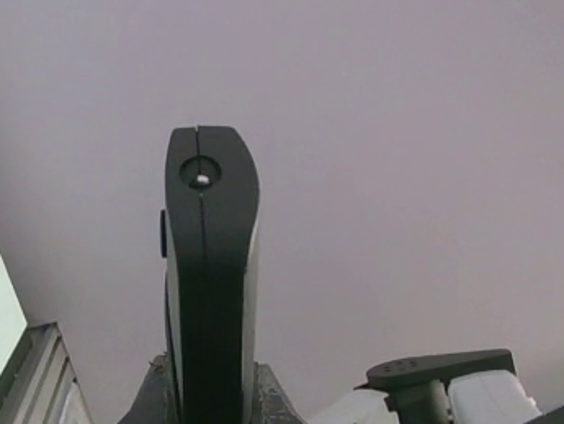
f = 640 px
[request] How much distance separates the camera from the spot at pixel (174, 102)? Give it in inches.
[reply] 26.9
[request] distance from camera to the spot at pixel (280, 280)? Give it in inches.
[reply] 29.6
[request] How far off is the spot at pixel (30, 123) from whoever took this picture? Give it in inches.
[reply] 26.1
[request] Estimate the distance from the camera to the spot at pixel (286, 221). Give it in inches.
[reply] 29.0
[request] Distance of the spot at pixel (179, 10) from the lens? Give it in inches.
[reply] 26.0
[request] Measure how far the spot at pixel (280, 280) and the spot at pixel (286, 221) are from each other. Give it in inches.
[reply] 2.8
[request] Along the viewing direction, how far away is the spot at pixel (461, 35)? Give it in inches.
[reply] 28.2
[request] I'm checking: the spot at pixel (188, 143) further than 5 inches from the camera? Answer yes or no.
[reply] No
